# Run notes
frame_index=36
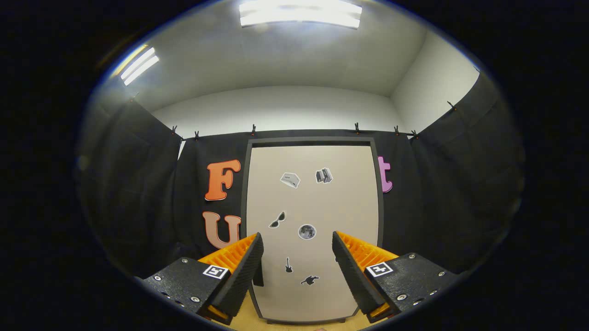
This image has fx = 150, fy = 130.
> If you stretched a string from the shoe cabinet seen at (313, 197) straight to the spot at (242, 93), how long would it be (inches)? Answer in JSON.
{"answer_in": 67.8}
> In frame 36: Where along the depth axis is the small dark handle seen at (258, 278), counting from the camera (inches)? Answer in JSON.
{"answer_in": 11.2}
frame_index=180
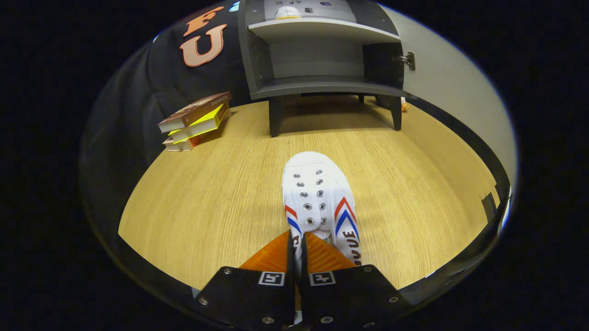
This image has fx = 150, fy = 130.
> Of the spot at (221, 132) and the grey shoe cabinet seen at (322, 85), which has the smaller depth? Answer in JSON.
{"answer": "grey shoe cabinet seen at (322, 85)"}
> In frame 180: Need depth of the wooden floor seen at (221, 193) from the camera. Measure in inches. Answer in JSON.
{"answer_in": 9.3}
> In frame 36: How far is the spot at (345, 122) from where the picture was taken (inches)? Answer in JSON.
{"answer_in": 51.9}
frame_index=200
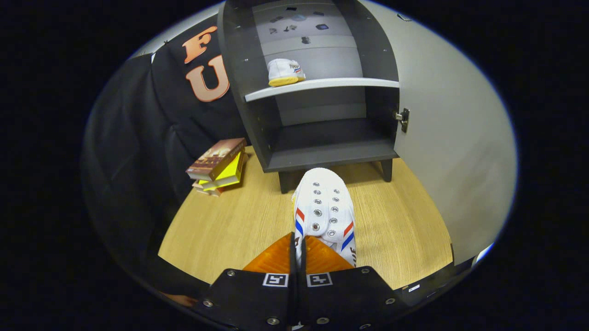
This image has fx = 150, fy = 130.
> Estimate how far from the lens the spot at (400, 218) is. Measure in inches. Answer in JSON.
{"answer_in": 12.1}
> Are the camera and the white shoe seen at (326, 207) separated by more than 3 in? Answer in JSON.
{"answer": true}
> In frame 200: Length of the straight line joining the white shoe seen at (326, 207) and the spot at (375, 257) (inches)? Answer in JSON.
{"answer_in": 9.5}
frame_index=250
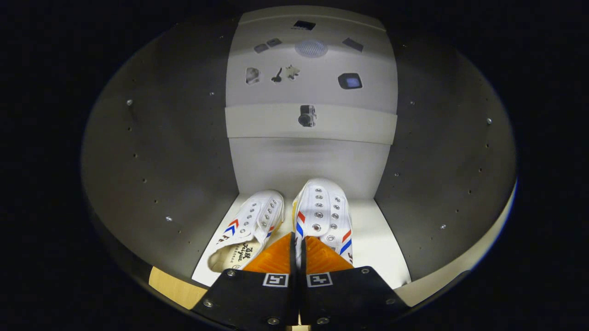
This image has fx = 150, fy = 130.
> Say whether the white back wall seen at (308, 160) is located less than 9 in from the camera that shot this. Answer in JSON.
{"answer": false}
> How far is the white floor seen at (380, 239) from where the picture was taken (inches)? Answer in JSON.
{"answer_in": 9.1}
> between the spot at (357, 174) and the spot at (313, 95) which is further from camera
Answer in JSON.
{"answer": "spot at (357, 174)"}
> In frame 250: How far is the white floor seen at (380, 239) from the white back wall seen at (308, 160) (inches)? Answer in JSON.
{"answer_in": 9.2}
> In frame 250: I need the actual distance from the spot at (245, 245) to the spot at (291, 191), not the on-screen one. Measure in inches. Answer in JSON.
{"answer_in": 7.4}
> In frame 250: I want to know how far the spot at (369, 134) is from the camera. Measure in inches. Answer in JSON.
{"answer_in": 10.4}
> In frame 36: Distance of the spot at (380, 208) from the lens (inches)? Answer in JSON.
{"answer_in": 12.9}
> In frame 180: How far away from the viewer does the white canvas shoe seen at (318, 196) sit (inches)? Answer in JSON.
{"answer_in": 6.2}
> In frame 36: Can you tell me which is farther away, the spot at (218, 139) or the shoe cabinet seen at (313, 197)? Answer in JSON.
{"answer": "spot at (218, 139)"}
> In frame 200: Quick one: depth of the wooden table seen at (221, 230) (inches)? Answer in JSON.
{"answer_in": 15.0}
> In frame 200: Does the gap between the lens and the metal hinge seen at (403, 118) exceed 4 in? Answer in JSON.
{"answer": true}
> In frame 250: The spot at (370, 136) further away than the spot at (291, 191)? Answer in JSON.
{"answer": false}
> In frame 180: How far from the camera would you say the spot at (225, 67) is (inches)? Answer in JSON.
{"answer_in": 19.5}
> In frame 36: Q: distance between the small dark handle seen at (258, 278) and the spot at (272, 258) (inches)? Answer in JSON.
{"answer_in": 3.5}
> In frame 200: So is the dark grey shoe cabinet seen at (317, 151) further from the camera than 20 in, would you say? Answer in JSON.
{"answer": false}
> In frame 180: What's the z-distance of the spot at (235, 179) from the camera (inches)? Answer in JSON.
{"answer_in": 10.1}
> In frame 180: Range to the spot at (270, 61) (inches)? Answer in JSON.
{"answer_in": 14.9}
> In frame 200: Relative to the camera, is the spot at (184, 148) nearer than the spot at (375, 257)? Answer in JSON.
{"answer": false}
